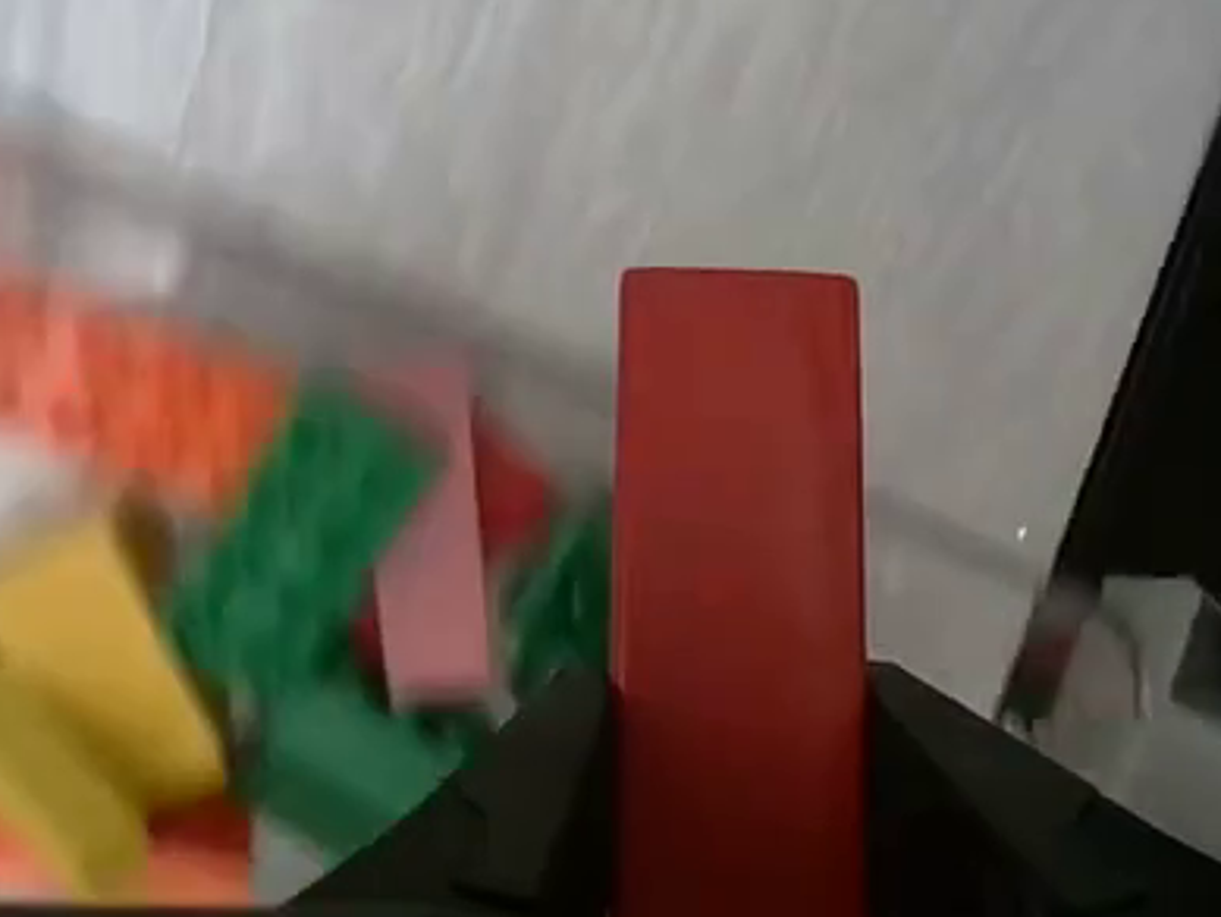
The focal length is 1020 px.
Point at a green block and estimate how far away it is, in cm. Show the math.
Position in the image: (268, 595)
Edges: (240, 509), (366, 592)
Size in pixels = √((366 - 240)² + (592 - 509)²) = 151 px
Real size ≈ 3.1 cm
Depth = focal length × real size / size in pixels = 1020 × 3.1 / 151 = 20.9 cm
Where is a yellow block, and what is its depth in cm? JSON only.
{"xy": [10, 745], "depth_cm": 20.9}
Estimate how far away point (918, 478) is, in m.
0.307
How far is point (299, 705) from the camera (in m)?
0.228
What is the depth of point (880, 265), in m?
0.283
